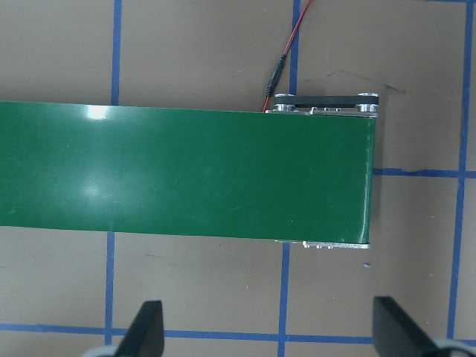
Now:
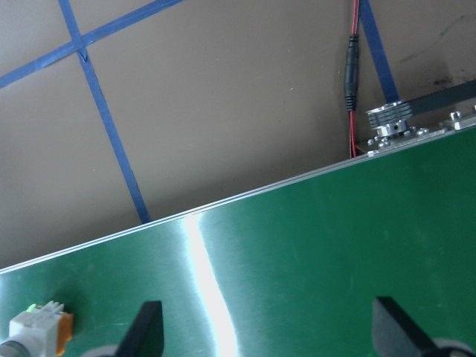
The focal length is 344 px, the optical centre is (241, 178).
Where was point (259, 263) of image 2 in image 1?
[184, 152]
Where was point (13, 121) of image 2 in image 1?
[47, 14]
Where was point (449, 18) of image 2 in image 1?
[335, 68]
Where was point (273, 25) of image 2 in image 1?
[243, 30]
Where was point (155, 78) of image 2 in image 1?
[159, 29]
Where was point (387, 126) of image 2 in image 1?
[282, 105]
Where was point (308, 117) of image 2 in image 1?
[243, 90]
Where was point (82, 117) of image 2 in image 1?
[100, 32]
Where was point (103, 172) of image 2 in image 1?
[98, 73]
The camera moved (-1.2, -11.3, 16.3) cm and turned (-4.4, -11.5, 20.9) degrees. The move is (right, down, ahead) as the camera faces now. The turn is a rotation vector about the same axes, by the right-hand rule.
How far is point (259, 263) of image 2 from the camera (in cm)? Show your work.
Match in image 1: (184, 152)
Lens distortion: small
Corrected for the turn = (184, 152) rotated by (4.4, 11.5, -20.9) degrees = (242, 136)
Parallax in y = 136 − 263 = -127 px
Pixels from centre = 136 − 178 = -42 px
Depth = (focal length × move down − pixels from centre × move ahead) ÷ parallax = (344 × (-11.3) − (-42) × 16.3) ÷ (-127) = (-3887.2 − (-684.6)) ÷ (-127) = -3202.6 ÷ (-127) = 25.2 cm
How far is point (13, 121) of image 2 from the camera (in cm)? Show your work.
Match in image 1: (47, 14)
Lens distortion: small
Corrected for the turn = (47, 14) rotated by (4.4, 11.5, -20.9) degrees = (79, 63)
Parallax in x = 79 − 13 = 66 px
Pixels from centre = 79 − 241 = -162 px
Depth = (focal length × move right − pixels from centre × move ahead) ÷ parallax = (344 × (-1.2) − (-162) × 16.3) ÷ 66 = (-412.8 − (-2640.6)) ÷ 66 = 2227.8 ÷ 66 = 33.8 cm
